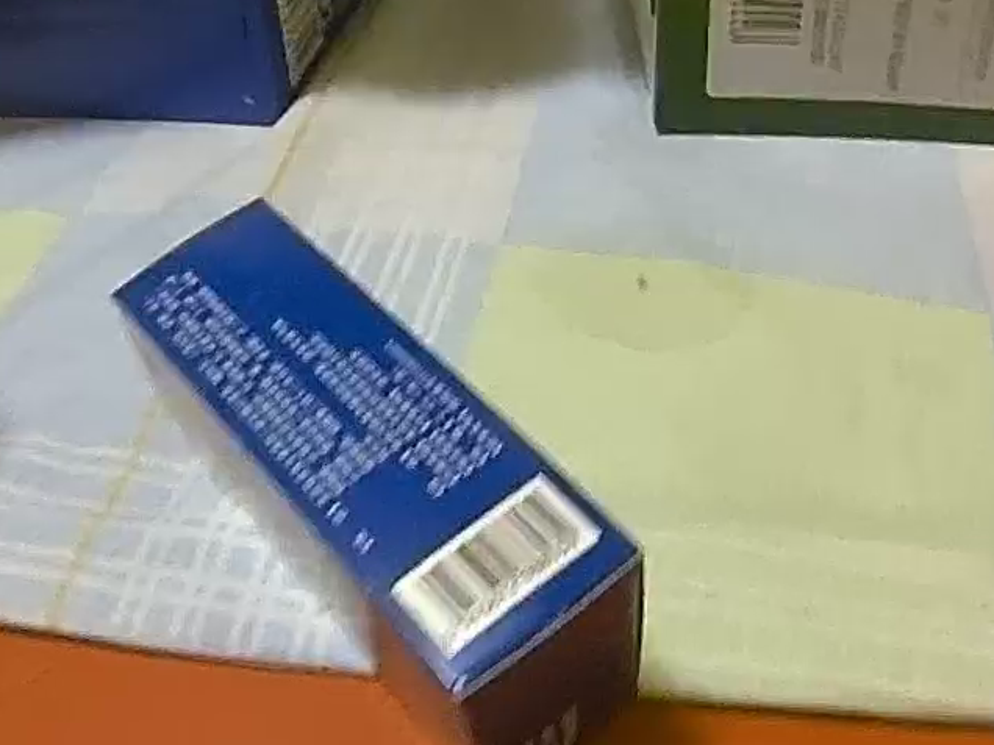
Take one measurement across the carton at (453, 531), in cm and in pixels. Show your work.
True span ≈ 12.8 cm
Endpoints: (216, 223), (602, 725)
Apparent span = √((602 − 216)² + (725 − 223)²) = 633 px
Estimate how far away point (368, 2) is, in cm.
43.2
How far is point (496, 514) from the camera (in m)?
0.19
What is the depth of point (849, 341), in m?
0.29
